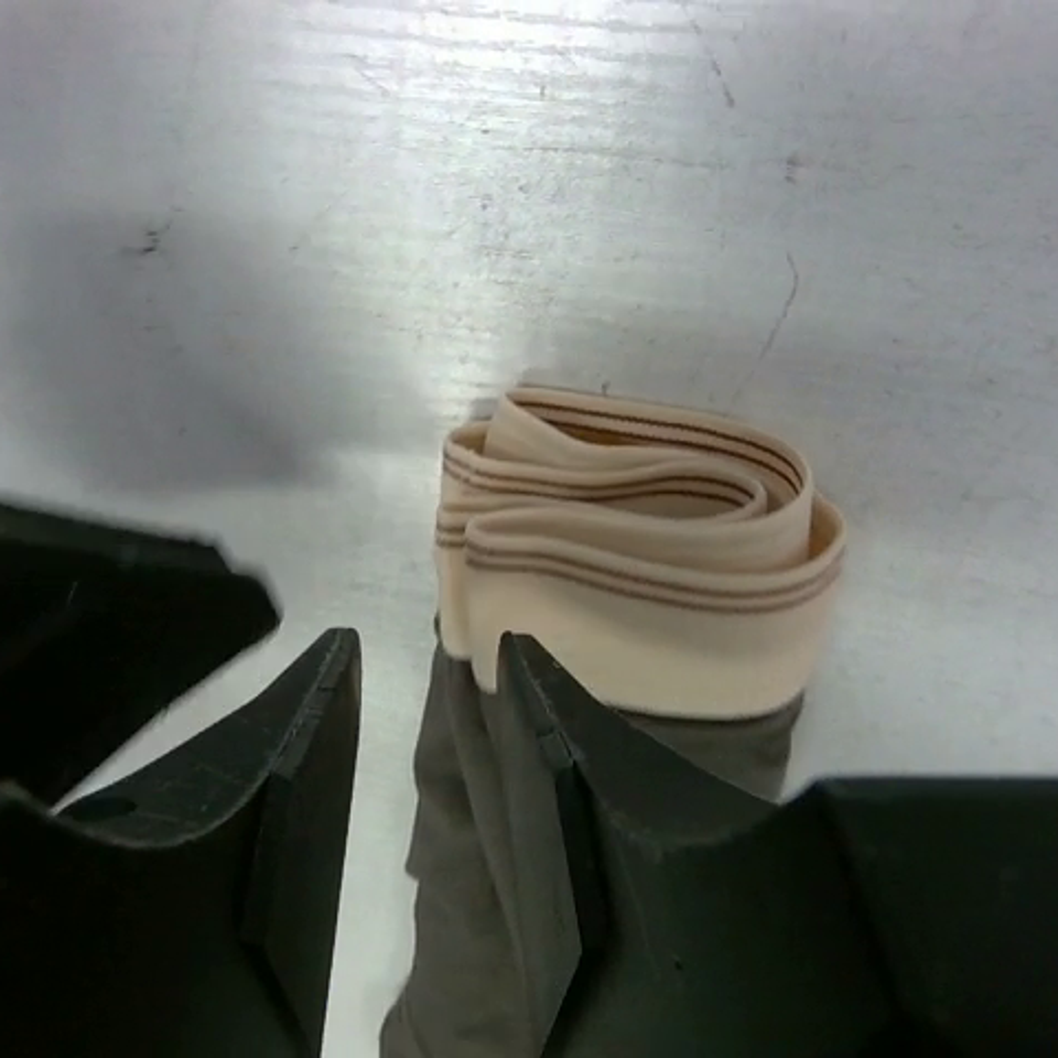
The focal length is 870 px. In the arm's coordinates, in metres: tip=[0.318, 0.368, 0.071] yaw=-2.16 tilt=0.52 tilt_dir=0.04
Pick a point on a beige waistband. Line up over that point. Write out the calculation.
Beige waistband: pixel (662, 541)
Going straight down, the gripper lands at: (458, 562)
Offset right in the picture ≈ 0.039 m
Offset up in the picture ≈ 0.013 m
Picture right, in the arm's axes = (cos(yaw), sin(yaw)) = (cos(-2.16), sin(-2.16)) = (-0.556, -0.831)
Picture up, in the arm's axes = (-sin(yaw), cos(yaw)) = (0.831, -0.556)
Move = offset right × picture right + offset up × picture up = 0.039 × (-0.556, -0.831) + 0.013 × (0.831, -0.556) = (-0.011, -0.040) m
Target = tip + move = (0.318, 0.368) + (-0.011, -0.040) = (0.307, 0.328) m
Length of the move = √((-0.011)² + (-0.040)²) = 0.041 m
Already lined up (within 0.02 m)? 0.041 ≥ 0.02, so no
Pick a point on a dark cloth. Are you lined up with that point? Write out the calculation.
Dark cloth: pixel (461, 1008)
Going straight down, the gripper lands at: (458, 562)
Offset right in the picture ≈ 0.002 m
Offset up in the picture ≈ -0.151 m
Picture right, in the arm's axes = (cos(yaw), sin(yaw)) = (cos(-2.16), sin(-2.16)) = (-0.556, -0.831)
Picture up, in the arm's axes = (-sin(yaw), cos(yaw)) = (0.831, -0.556)
Move = offset right × picture right + offset up × picture up = 0.002 × (-0.556, -0.831) + (-0.151) × (0.831, -0.556) = (-0.127, 0.082) m
Target = tip + move = (0.318, 0.368) + (-0.127, 0.082) = (0.191, 0.450) m
Length of the move = √((-0.127)² + 0.082²) = 0.151 m
Lined up (within 0.02 m)? 0.151 ≥ 0.02, so no
